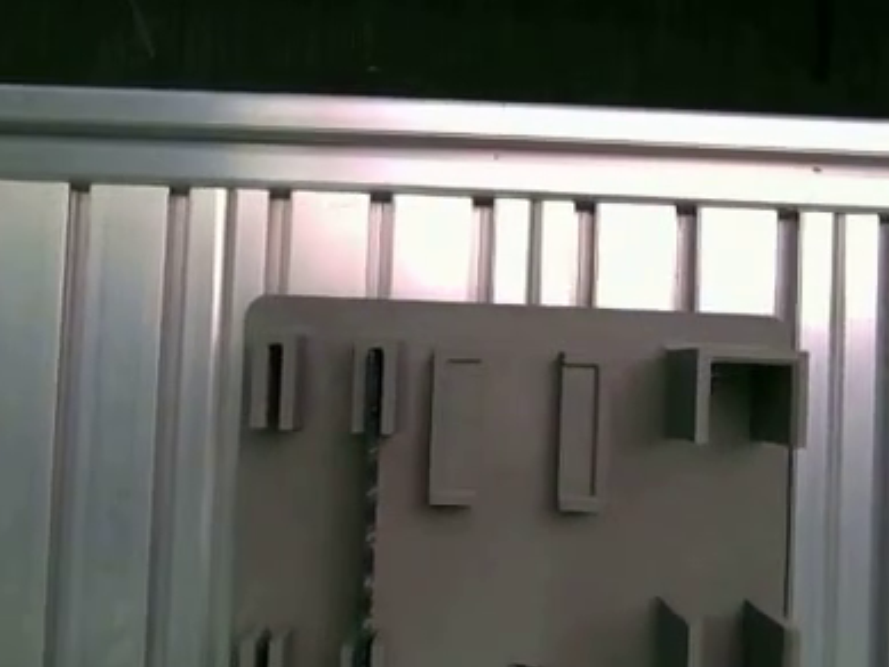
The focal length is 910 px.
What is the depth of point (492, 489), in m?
0.341
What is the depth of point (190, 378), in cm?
35.0
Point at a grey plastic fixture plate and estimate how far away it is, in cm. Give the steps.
Location: (586, 464)
Edges: (236, 547), (787, 560)
Apparent span = sqrt((787 - 236)^2 + (560 - 547)^2) = 551 px
Physical span ≈ 20.8 cm
Depth = focal length * physical span / apparent span = 910 * 20.8 / 551 = 34.4 cm
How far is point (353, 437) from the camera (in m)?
0.342
